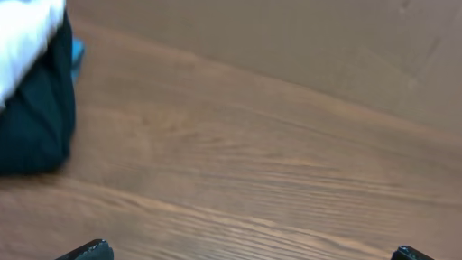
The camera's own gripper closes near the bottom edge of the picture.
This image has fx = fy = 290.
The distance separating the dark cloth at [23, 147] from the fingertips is 22.0 centimeters.
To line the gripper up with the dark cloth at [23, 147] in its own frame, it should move 17.6 centimeters to the left and 2.2 centimeters down.
